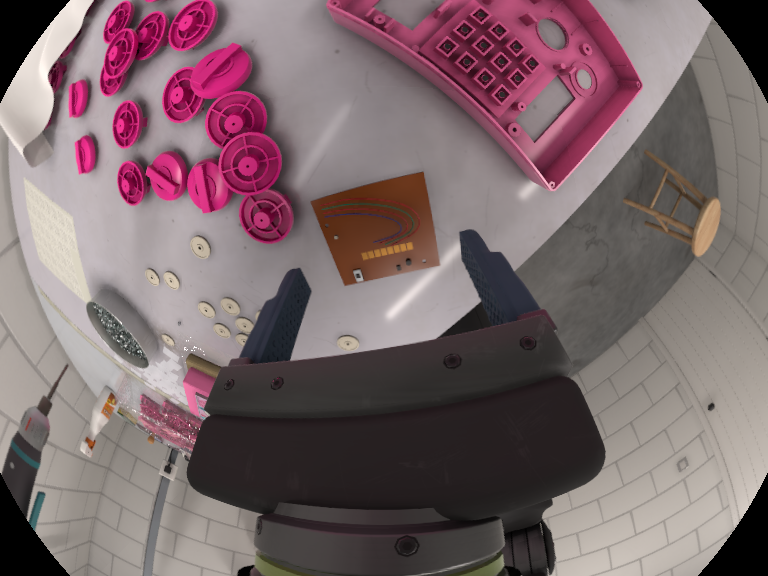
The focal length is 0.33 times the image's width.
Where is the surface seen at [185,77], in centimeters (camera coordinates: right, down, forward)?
(-13.6, -14.4, 9.4)

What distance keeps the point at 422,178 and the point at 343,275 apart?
98 millimetres

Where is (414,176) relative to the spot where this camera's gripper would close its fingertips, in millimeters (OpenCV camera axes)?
(23, -58, 4)

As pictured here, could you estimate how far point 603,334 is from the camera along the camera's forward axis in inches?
56.98

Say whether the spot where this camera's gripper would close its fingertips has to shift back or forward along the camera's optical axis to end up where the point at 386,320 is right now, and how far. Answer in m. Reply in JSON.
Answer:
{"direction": "forward", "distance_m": 0.085}

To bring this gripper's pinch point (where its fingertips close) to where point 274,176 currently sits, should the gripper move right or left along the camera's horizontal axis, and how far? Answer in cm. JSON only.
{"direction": "left", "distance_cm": 6.8}

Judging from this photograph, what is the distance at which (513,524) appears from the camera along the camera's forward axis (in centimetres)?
23.3

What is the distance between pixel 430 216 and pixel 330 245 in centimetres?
7.7

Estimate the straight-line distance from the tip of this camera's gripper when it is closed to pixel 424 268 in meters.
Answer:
0.060

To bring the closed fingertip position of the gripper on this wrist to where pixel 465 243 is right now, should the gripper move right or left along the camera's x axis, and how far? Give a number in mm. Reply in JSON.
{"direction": "right", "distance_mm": 46}

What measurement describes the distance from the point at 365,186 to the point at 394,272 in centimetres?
7.3

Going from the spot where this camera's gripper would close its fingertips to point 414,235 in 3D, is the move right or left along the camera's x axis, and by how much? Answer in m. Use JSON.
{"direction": "right", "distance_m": 0.025}

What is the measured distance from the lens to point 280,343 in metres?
0.115

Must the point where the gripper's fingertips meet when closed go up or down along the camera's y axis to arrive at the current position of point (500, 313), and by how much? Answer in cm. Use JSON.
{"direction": "down", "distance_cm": 2.5}

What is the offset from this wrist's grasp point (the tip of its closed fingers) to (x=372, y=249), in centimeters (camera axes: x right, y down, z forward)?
(-0.6, -1.4, 3.8)

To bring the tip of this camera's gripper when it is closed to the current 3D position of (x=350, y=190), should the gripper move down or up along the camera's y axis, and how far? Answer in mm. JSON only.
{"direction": "up", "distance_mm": 50}

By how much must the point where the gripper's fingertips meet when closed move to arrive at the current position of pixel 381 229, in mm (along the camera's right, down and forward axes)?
(1, -27, 28)

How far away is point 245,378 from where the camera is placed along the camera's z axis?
7.2cm

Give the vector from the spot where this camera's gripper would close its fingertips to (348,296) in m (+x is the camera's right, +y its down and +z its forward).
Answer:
(-0.028, 0.023, 0.067)

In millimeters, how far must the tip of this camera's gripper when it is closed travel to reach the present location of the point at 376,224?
40
